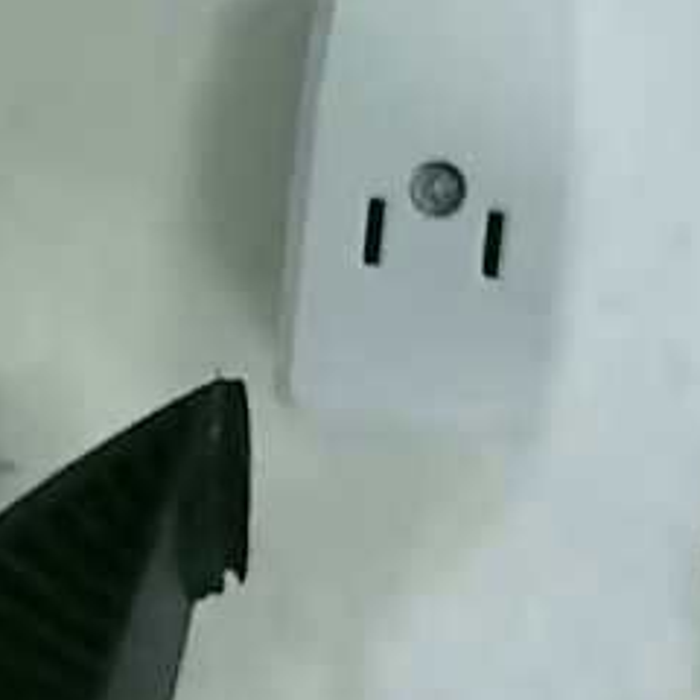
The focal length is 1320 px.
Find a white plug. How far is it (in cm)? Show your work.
Pixel: (430, 182)
Opposite edges: (300, 134), (570, 157)
Apparent span = √((570 - 300)² + (157 - 134)²) = 271 px
Real span ≈ 2.8 cm
Depth = focal length × real span / apparent span = 1320 × 2.8 / 271 = 13.6 cm
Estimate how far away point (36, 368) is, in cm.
16.0
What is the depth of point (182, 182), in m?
0.155
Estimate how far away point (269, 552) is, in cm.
16.3
